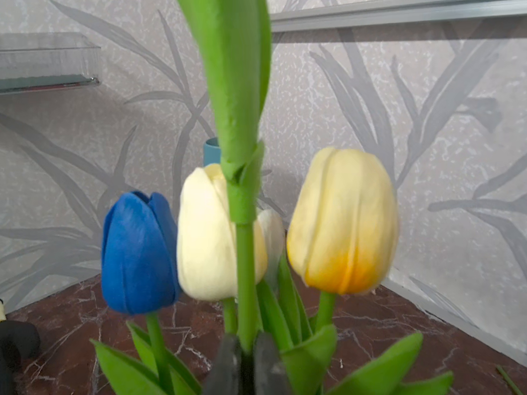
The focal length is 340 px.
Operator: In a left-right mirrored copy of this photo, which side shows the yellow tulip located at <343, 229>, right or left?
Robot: left
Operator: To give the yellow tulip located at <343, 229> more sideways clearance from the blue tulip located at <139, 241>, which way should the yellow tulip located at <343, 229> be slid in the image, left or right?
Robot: right
